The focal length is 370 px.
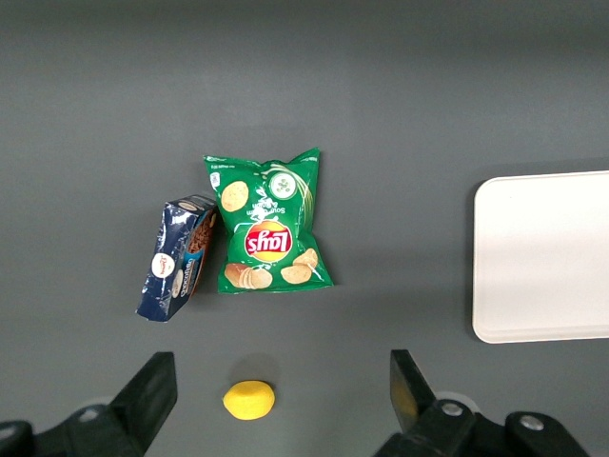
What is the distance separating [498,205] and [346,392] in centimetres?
37.3

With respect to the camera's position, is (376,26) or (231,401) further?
(231,401)

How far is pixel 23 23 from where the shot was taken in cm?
49.3

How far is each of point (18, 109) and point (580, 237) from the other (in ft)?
2.72

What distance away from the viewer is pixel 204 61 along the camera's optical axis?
1.652ft

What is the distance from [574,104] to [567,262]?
229 millimetres

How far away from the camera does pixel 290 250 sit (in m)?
0.50

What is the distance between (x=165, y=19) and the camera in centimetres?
49.4

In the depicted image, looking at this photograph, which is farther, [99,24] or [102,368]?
[102,368]

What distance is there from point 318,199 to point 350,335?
220mm

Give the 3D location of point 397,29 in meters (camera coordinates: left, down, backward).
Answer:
(-0.122, -0.275, -0.496)

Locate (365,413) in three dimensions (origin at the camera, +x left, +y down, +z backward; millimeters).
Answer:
(-97, 296, -605)

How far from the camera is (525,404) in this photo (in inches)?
23.87

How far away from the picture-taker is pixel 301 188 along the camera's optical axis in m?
0.49

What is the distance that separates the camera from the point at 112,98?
512 mm

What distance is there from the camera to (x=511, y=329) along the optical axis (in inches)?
22.50

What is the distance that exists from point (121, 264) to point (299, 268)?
0.27 meters

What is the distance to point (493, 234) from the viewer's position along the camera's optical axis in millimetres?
542

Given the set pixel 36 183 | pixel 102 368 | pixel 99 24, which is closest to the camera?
pixel 99 24

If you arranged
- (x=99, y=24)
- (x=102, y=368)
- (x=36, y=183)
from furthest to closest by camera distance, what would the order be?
(x=102, y=368) → (x=36, y=183) → (x=99, y=24)

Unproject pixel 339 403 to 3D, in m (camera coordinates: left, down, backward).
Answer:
(-0.052, 0.277, -0.600)

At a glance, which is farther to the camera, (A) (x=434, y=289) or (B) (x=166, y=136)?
(A) (x=434, y=289)

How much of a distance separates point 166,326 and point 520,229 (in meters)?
0.56
